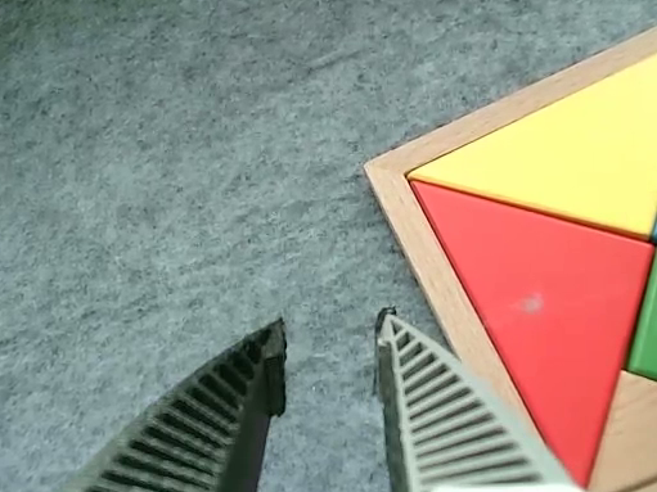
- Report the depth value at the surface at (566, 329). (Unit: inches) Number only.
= 6.0
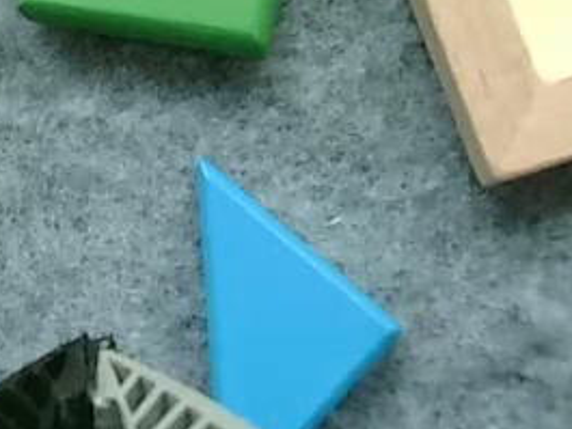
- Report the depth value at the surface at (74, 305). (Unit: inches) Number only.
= 5.4
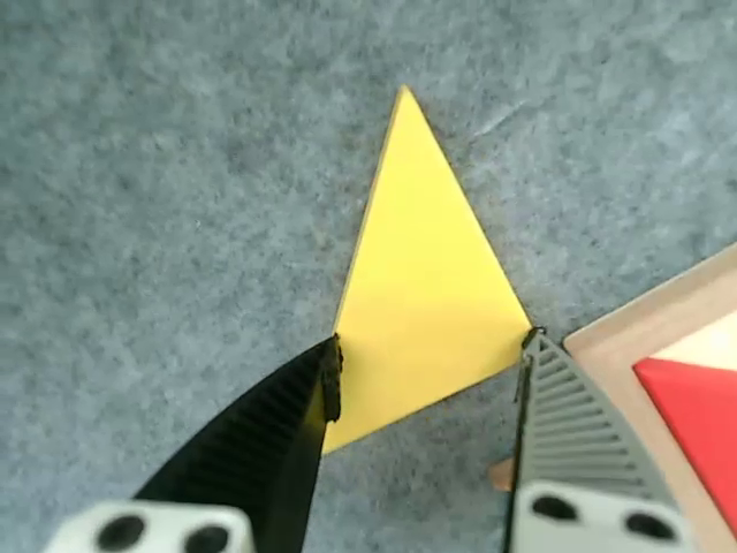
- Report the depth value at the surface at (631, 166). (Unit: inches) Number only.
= 4.4
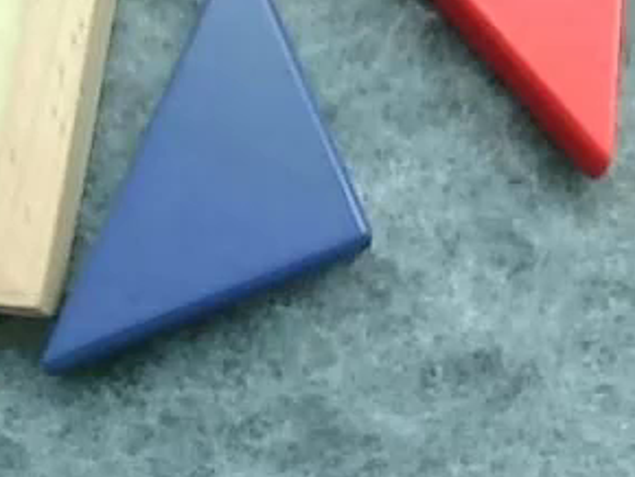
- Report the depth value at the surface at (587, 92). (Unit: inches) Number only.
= 5.5
